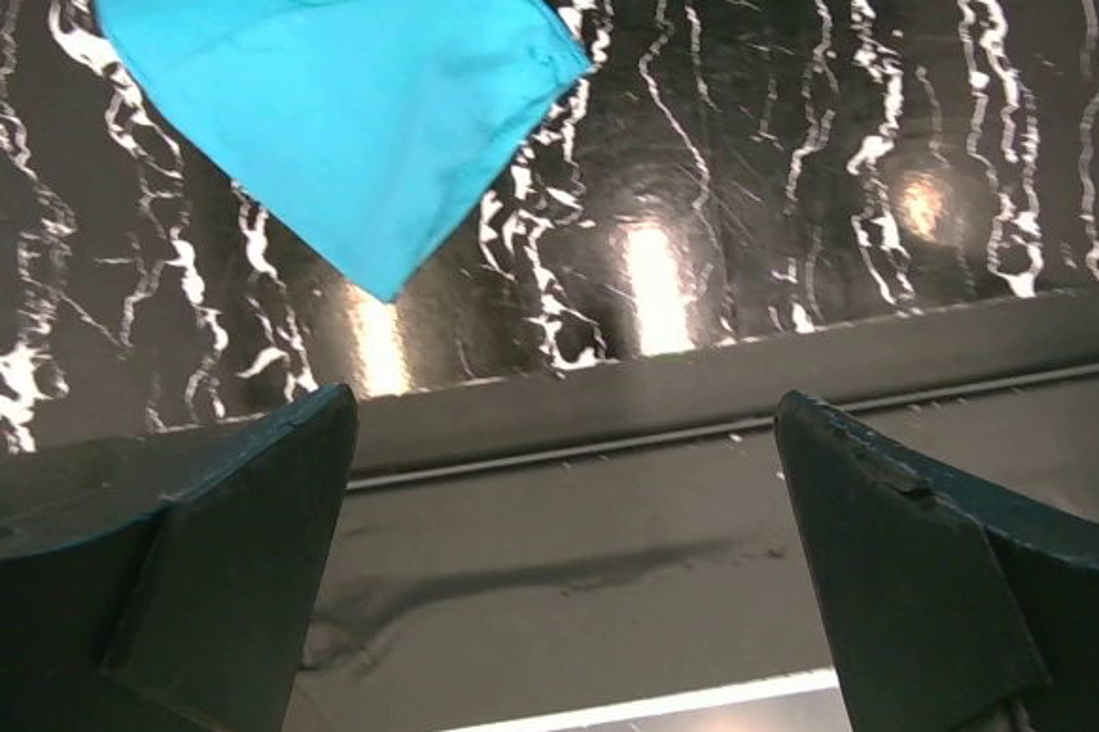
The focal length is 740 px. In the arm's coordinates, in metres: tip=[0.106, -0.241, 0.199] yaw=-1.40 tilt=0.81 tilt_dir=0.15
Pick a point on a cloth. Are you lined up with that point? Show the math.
Cloth: at (333, 21)
Going straight down, the gripper lands at: (558, 339)
Offset right in the image ≈ -0.100 m
Offset up in the image ≈ 0.139 m
Image right, in the arm's axes = (cos(yaw), sin(yaw)) = (cos(-1.40), sin(-1.40)) = (0.170, -0.985)
Image up, in the arm's axes = (-sin(yaw), cos(yaw)) = (0.985, 0.170)
Move = offset right × image right + offset up × image up = -0.100 × (0.170, -0.985) + 0.139 × (0.985, 0.170) = (0.120, 0.122) m
Goal = tip + move = (0.106, -0.241) + (0.120, 0.122) = (0.226, -0.119) m
Distance to move = √(0.120² + 0.122²) = 0.171 m
Lined up (within 0.02 m)? 0.171 ≥ 0.02, so no
